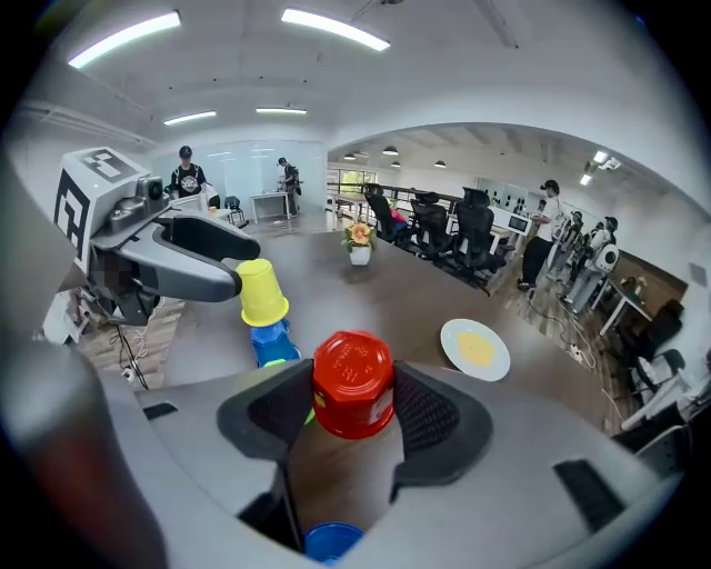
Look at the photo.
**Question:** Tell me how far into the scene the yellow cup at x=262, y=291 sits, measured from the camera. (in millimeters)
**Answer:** 205 mm

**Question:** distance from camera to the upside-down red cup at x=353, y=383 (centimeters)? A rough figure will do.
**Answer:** 8 cm

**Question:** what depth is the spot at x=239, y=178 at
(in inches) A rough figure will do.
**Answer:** 143 in

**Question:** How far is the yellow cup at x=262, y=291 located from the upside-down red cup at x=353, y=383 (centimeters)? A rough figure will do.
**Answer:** 18 cm

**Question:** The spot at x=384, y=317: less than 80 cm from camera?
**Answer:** yep

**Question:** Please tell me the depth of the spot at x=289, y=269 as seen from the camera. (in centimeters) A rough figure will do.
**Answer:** 52 cm

